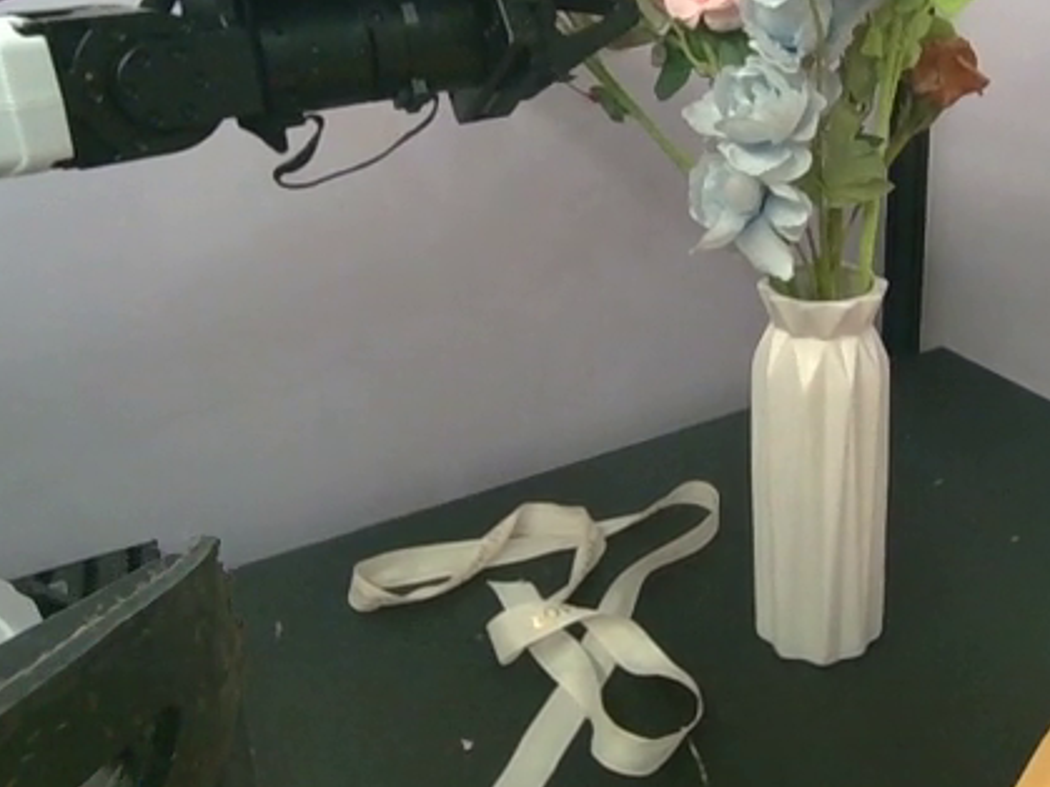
Is the width of the vase above 7 inches? Yes or no? no
Range to the ribbon? Round it. 24 inches
Range to the vase? Round it. 21 inches
Please determine how far apart the ribbon at (532, 622) and the vase at (820, 369) are. Round it. 10 inches
